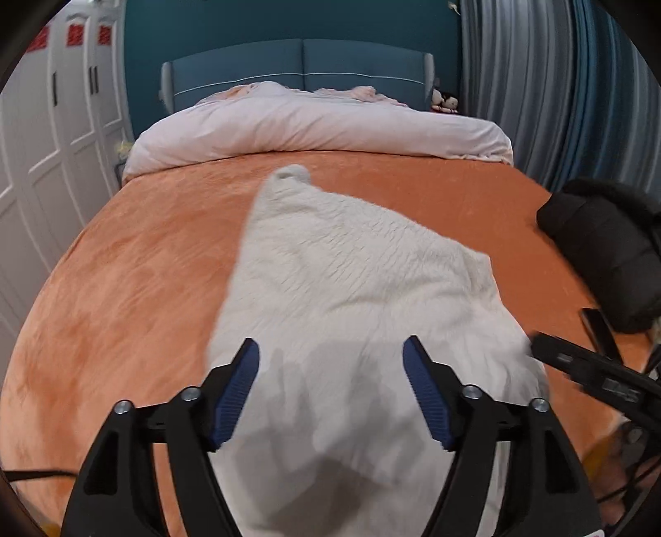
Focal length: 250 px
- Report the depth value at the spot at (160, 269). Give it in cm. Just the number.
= 35.9
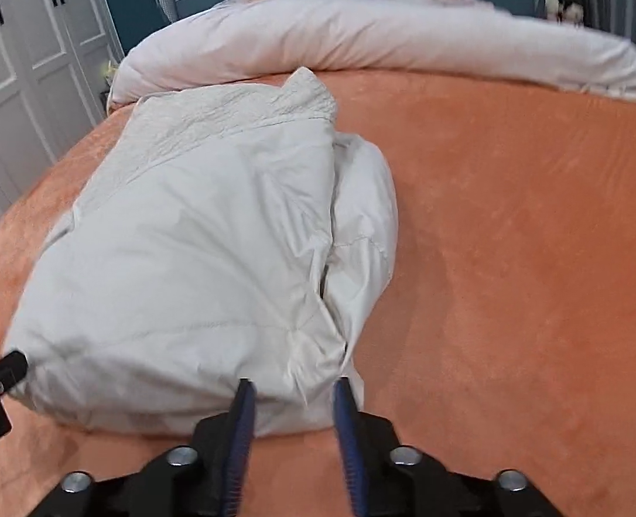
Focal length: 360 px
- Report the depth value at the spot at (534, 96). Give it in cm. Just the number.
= 65.3
